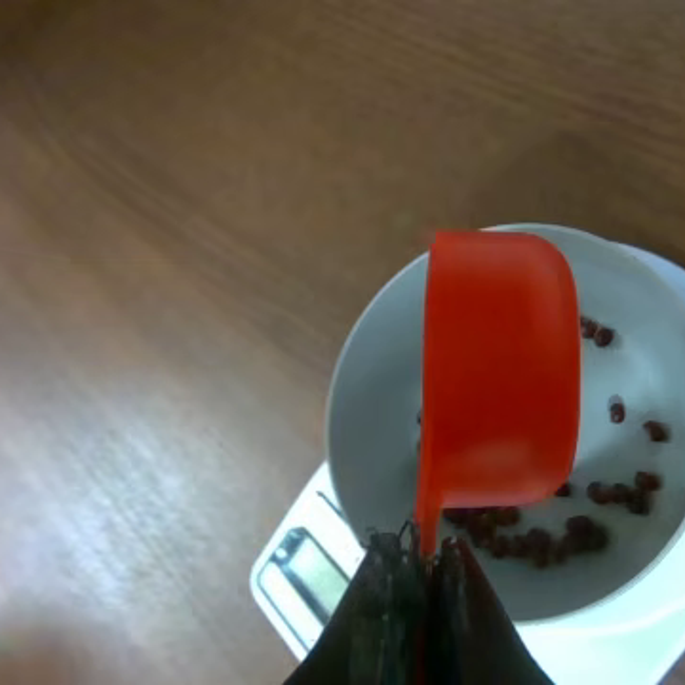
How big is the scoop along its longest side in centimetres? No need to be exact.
5

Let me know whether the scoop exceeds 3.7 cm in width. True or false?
false

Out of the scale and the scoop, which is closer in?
scoop

